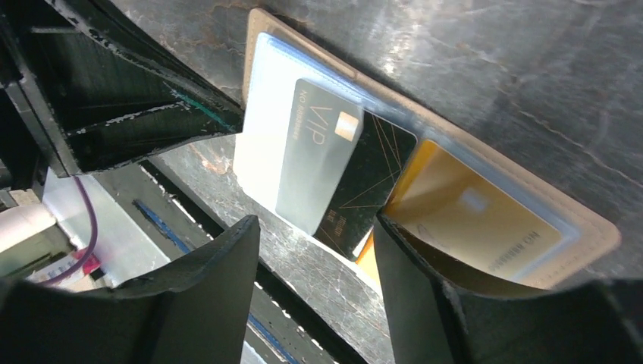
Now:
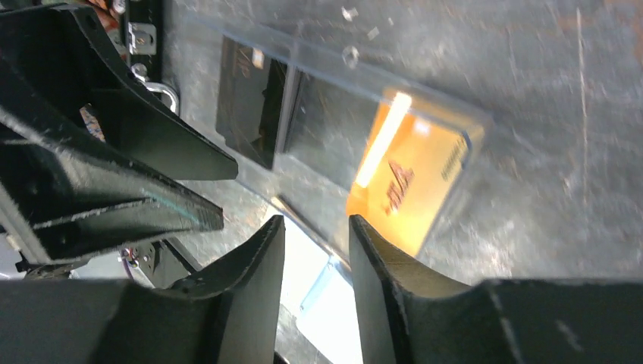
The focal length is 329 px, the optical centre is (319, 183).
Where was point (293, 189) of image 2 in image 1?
out of view
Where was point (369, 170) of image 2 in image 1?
out of view
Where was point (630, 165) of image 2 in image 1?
out of view
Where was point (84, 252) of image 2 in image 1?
moved
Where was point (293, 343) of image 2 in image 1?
[298, 260]
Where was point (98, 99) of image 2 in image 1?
out of view
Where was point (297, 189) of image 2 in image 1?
out of view
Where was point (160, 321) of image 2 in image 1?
on the gripper
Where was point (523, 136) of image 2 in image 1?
out of view
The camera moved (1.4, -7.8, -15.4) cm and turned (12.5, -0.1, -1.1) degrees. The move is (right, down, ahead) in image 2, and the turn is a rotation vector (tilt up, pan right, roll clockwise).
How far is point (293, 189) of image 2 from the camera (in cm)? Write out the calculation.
Same point in image 1: out of view, so can't triangulate
Depth by eye ≈ 28.7 cm
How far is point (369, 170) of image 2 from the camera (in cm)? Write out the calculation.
Same point in image 1: out of view, so can't triangulate
Depth by eye ≈ 19.8 cm
